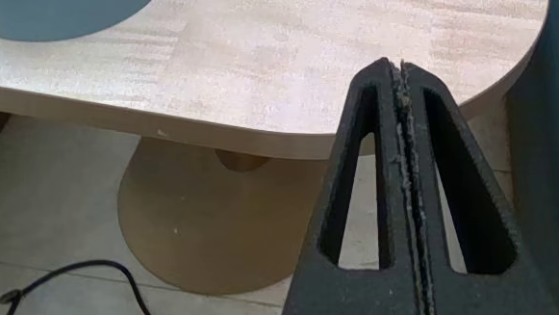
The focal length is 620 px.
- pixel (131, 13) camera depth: 340 millimeters
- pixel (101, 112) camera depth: 307 millimeters
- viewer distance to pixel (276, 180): 1105 millimeters
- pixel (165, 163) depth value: 1130 millimeters
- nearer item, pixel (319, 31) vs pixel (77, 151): pixel (319, 31)
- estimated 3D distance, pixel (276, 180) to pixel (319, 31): 779 millimeters
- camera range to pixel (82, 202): 1100 millimeters
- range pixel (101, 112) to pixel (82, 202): 836 millimeters
